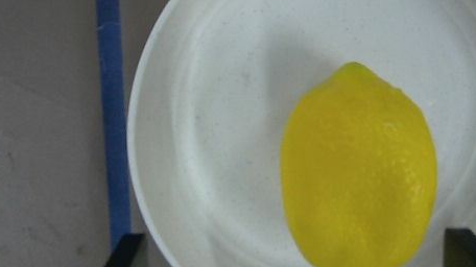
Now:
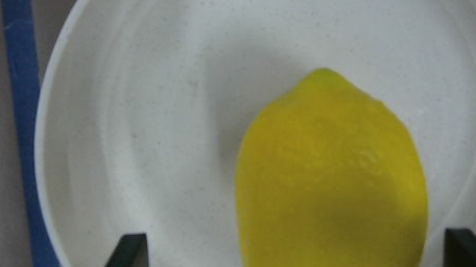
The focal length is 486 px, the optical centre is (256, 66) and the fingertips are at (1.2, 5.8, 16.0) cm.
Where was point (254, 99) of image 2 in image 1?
[294, 89]
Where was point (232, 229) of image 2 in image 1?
[273, 198]
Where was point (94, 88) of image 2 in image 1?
[169, 78]
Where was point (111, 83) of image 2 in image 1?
[181, 74]
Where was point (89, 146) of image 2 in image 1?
[163, 125]
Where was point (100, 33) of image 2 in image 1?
[177, 33]
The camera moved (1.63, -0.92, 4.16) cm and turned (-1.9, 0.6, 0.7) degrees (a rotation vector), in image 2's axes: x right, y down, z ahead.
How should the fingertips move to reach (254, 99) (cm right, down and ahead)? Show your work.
In image 1: (294, 89)
Lens distortion: small
With the camera's turn undone = (294, 89) rotated by (1.9, -0.6, -0.7) degrees = (289, 72)
Disparity in x = 289 − 254 = 35 px
Pixels from centre = 289 − 256 = 33 px
Depth = (focal length × move right − pixels from centre × move ahead) / disparity = (486 × 1.63 − 33 × 4.16) / 35 = (792.18 − 137.28) / 35 = 654.9 / 35 = 18.7 cm
Right of the camera = (x − centre x) × depth / focal length = (254 − 256) × 18.7 / 486 = -0.1 cm
Down from the camera = (y − centre y) × depth / focal length = (99 − 66) × 18.7 / 486 = 1.3 cm
Offset = (right, down, depth) − fingertips = (-0.1, 1.3, 18.7) − (1.2, 5.8, 16.0) = (-1.3, -4.5, 2.7) cm
Would the fingertips close on that exact spot? no
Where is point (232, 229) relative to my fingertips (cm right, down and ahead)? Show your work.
In image 1: (273, 198)
Lens distortion: small
With the camera's turn undone = (273, 198) rotated by (1.9, -0.6, -0.7) degrees = (269, 181)
Disparity in y = 181 − 229 = -48 px
Pixels from centre = 181 − 66 = 115 px
Depth = (focal length × move down − pixels from centre × move ahead) / disparity = (486 × (-0.92) − 115 × 4.16) / (-48) = (-447.12 − 478.4) / (-48) = -925.52 / (-48) = 19.3 cm
Right of the camera = (x − centre x) × depth / focal length = (232 − 256) × 19.3 / 486 = -1.0 cm
Down from the camera = (y − centre y) × depth / focal length = (229 − 66) × 19.3 / 486 = 6.5 cm
Offset = (right, down, depth) − fingertips = (-1.0, 6.5, 19.3) − (1.2, 5.8, 16.0) = (-2.2, 0.7, 3.3) cm
Would the fingertips close on that exact spot? no
